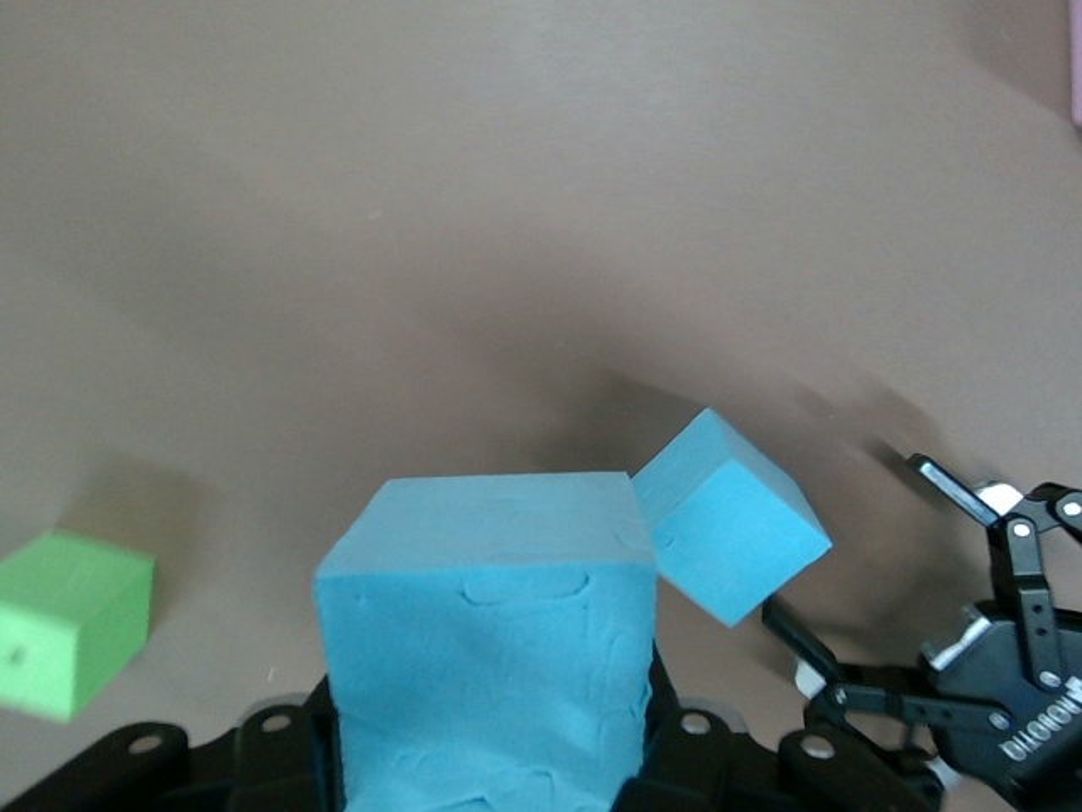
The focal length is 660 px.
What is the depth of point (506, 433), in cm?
32.8
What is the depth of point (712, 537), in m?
0.241
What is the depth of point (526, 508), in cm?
14.2
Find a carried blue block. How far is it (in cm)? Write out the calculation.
Position in the image: (487, 653)
Edges: (323, 642), (650, 642)
Size in the image = 650 - 323 = 327 px
Actual size ≈ 5.8 cm
Depth = focal length * actual size / size in the image = 660 * 5.8 / 327 = 11.7 cm
